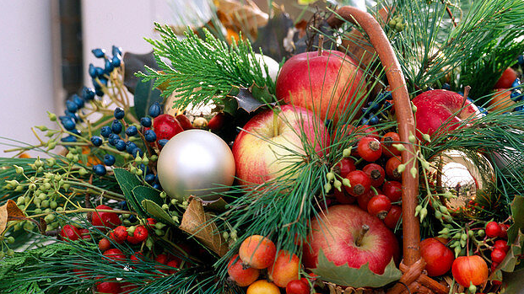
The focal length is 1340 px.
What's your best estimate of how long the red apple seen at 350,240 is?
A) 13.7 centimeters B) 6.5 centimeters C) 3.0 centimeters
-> B
